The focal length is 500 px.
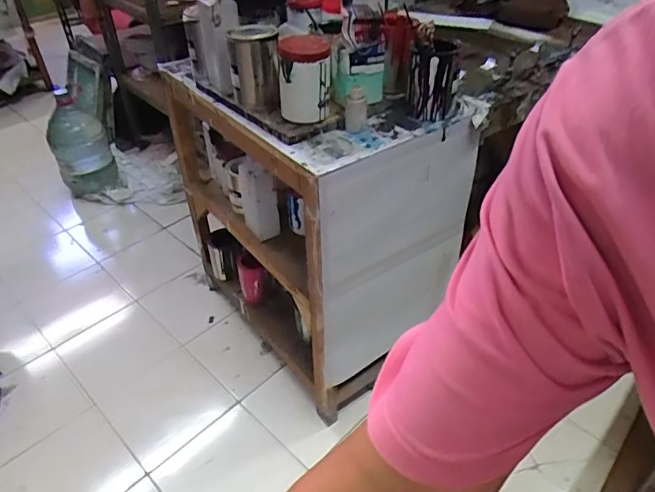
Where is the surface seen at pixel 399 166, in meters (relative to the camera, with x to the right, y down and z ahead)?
(0.148, -0.163, 1.040)

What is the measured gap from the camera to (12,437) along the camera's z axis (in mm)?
1407

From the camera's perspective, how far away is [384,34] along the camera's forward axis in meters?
1.08

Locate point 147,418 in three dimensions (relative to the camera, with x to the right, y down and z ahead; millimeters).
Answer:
(-541, 518, 1522)

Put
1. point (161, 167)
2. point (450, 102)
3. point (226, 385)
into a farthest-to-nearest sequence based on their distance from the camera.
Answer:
point (161, 167)
point (226, 385)
point (450, 102)

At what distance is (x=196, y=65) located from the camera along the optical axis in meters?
1.34

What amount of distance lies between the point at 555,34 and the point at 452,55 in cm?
81.4

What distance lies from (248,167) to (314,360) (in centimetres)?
51.5

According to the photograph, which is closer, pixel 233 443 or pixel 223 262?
pixel 233 443

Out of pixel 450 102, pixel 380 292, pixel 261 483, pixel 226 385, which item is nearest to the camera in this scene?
pixel 450 102

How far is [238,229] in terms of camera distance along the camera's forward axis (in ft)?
4.74

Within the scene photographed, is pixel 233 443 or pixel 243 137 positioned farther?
pixel 233 443

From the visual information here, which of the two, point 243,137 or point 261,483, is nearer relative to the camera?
point 243,137

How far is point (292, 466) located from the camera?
1423 mm

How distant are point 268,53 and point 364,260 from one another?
497mm

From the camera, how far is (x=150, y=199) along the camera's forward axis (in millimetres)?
2364

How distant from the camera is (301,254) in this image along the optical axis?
137.8 cm

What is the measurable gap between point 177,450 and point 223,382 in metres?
0.23

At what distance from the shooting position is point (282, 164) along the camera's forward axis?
1016mm

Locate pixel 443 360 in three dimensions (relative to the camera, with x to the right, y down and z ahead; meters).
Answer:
(0.062, 0.061, 0.271)

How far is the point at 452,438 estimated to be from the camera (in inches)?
10.53

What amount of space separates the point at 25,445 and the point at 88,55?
6.139 ft

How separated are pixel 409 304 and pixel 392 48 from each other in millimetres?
654
